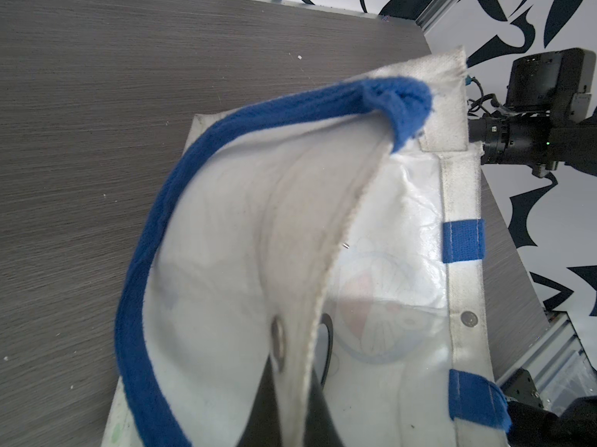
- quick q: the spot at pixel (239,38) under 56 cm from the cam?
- Yes
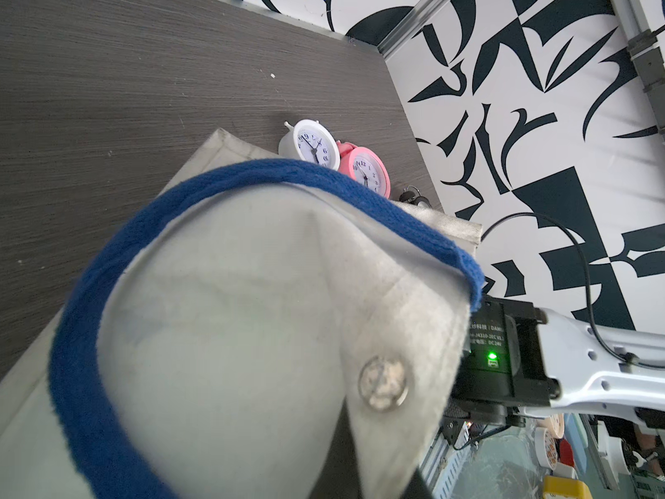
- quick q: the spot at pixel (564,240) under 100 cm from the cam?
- Yes
